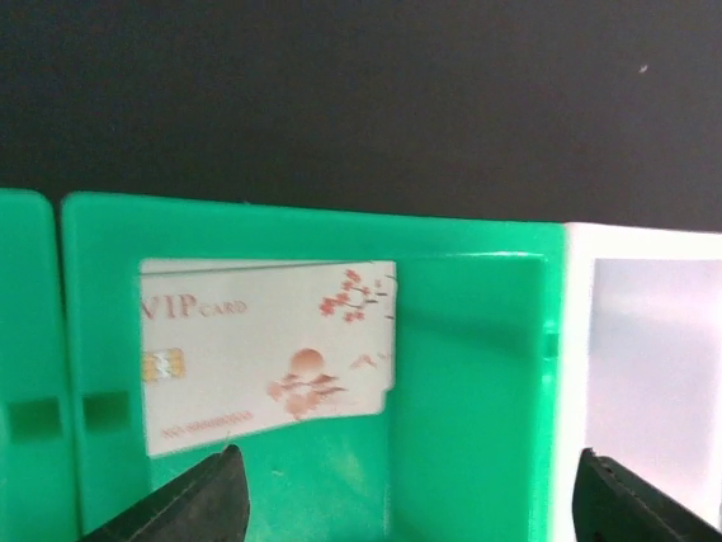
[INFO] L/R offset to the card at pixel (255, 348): Left: 5.1 cm.
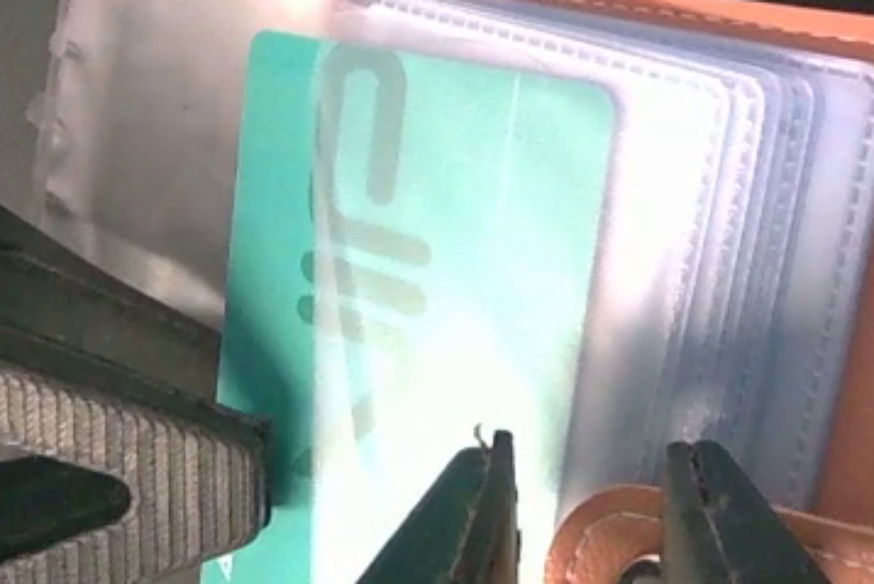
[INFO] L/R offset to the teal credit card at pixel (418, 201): Left: 2.0 cm.
